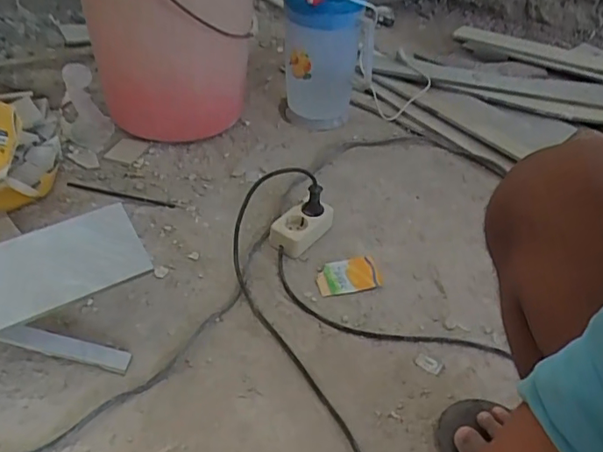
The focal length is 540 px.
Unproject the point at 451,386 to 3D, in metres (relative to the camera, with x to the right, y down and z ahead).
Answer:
(0.193, 0.207, 0.690)

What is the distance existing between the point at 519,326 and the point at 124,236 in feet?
1.58

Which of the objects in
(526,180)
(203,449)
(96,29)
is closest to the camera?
(526,180)

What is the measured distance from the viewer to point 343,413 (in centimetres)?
64.8

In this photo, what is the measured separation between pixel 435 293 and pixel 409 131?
42.5cm

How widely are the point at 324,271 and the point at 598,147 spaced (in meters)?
0.49

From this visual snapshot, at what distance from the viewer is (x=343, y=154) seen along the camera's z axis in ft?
3.36

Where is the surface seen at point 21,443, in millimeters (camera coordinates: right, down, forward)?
(-312, 243, 598)

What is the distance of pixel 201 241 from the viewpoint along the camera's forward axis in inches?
33.31

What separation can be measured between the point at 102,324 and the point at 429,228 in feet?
1.75

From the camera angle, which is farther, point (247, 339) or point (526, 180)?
point (247, 339)

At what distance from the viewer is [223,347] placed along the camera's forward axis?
0.70 metres

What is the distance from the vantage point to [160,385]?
2.155ft

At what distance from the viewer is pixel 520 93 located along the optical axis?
3.885ft

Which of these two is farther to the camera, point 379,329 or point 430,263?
point 430,263

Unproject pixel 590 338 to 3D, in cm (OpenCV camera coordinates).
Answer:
(15.3, 5.9, 28.3)

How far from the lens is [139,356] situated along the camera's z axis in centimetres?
68.1

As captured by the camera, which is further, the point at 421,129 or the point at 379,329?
the point at 421,129

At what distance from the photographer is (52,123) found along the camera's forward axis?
1029 mm

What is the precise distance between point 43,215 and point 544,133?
0.95m

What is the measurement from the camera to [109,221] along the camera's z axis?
68.8 centimetres

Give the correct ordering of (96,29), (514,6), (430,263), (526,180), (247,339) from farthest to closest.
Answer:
(514,6)
(96,29)
(430,263)
(247,339)
(526,180)

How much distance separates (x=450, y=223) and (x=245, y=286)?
0.37 m
